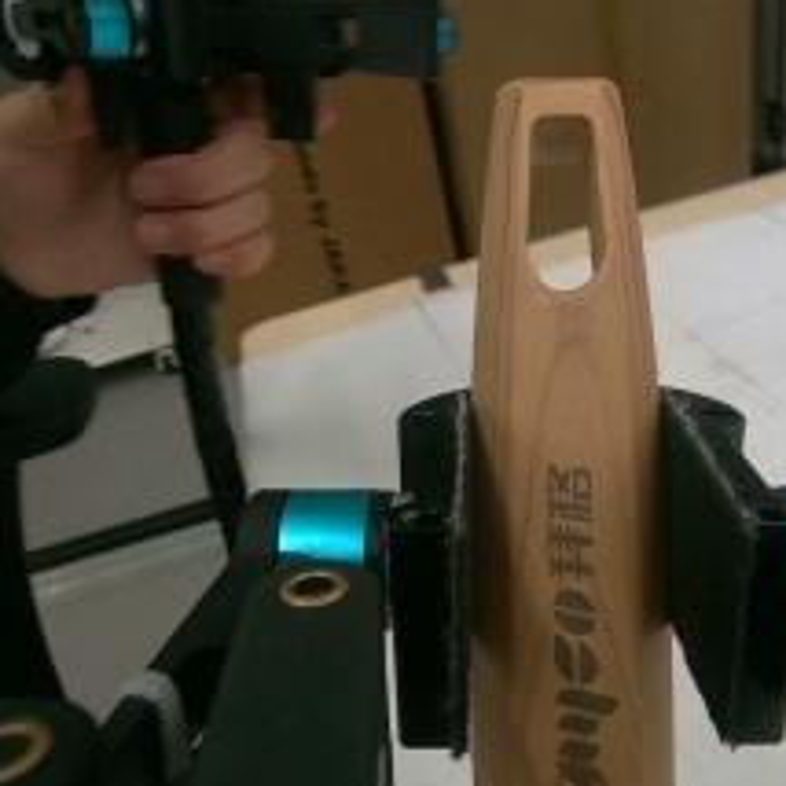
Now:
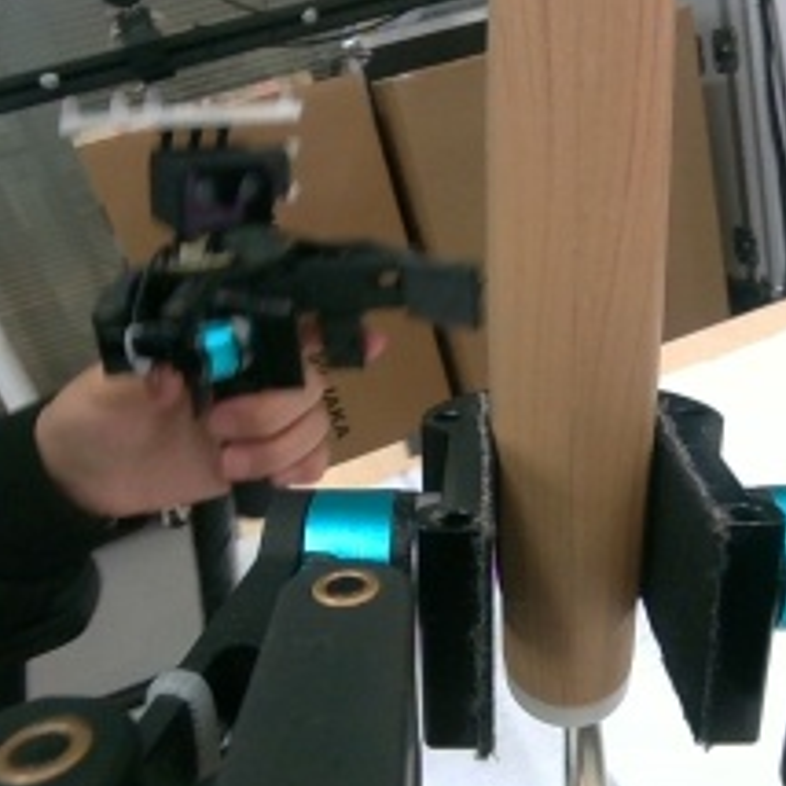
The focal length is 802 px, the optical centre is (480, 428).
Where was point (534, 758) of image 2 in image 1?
hidden
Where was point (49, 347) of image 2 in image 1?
hidden
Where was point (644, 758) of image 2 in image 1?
hidden
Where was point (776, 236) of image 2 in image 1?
out of view
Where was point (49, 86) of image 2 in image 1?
out of view
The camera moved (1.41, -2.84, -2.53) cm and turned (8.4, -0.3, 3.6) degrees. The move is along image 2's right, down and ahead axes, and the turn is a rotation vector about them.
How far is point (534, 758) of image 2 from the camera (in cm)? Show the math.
Match in image 1: hidden, so can't triangulate
Depth by eye ≈ 31.6 cm
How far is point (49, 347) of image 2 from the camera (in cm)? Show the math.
Match in image 1: hidden, so can't triangulate
Depth by eye ≈ 220.6 cm
